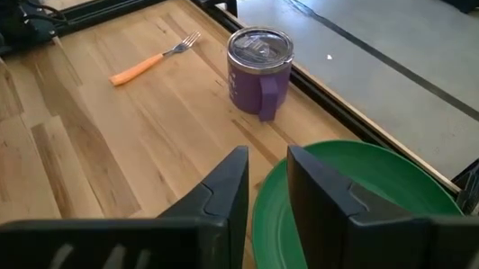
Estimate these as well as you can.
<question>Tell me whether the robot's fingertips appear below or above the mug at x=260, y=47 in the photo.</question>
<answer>below</answer>
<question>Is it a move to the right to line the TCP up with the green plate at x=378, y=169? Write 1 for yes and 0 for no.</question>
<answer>1</answer>
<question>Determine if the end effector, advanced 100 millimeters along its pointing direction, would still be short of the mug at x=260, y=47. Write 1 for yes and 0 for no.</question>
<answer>1</answer>
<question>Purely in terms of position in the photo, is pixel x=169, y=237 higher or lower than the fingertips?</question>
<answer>lower</answer>
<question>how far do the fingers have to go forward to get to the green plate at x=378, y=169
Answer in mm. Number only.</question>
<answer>255</answer>
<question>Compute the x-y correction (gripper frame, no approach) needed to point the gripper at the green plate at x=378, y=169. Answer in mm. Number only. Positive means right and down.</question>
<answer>[179, 167]</answer>
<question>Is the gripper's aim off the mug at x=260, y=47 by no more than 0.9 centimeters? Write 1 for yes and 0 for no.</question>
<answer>0</answer>
